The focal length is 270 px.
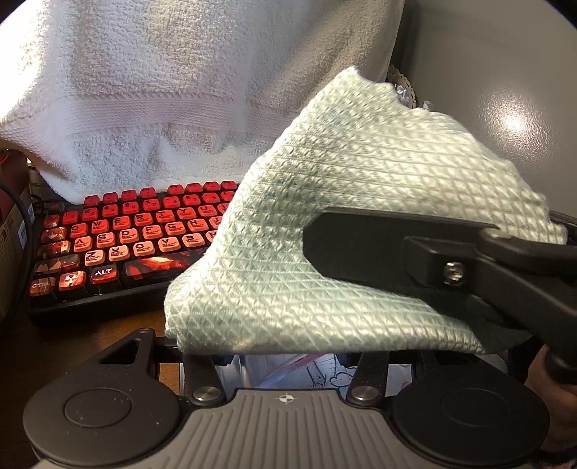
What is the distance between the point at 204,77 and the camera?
20.9 centimetres

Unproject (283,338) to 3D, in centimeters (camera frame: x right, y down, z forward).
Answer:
(-0.1, 2.4, 6.8)

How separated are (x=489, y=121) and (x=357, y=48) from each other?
292mm

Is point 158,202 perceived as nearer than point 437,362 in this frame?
No

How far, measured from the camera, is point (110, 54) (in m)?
0.137

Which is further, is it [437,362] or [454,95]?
[454,95]

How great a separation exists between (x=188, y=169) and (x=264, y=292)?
217 millimetres

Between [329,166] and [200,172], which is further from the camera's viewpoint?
[200,172]

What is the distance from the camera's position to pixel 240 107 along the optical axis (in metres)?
0.263

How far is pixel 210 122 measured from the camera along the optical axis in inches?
9.99

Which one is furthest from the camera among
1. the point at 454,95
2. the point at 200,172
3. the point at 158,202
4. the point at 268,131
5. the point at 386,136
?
the point at 454,95

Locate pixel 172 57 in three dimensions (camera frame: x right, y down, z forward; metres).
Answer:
(-0.099, -0.166, 0.174)

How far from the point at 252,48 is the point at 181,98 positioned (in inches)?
3.47

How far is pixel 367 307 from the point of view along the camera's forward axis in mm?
65

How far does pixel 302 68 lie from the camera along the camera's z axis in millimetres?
268

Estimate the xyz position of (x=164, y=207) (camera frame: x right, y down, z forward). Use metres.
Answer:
(-0.094, -0.032, 0.192)

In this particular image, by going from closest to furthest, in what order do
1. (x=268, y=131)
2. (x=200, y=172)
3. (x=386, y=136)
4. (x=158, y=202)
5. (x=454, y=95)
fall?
(x=386, y=136) → (x=158, y=202) → (x=200, y=172) → (x=268, y=131) → (x=454, y=95)

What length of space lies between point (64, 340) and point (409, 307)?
16.8 cm

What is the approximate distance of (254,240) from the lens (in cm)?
7.2

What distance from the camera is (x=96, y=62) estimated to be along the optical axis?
0.440ft

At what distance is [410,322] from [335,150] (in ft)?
0.158

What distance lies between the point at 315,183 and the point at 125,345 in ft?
0.260

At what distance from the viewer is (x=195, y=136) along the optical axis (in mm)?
252
